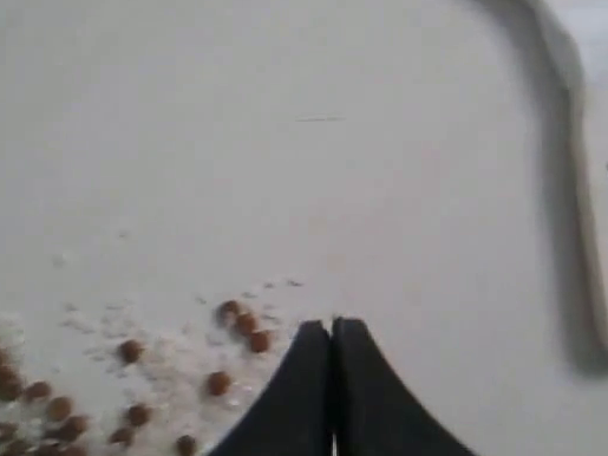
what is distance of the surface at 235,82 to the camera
21.3cm

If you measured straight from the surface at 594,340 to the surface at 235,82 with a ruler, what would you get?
16.1cm

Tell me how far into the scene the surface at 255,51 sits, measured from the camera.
21.2cm

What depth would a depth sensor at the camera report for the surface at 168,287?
21.4cm

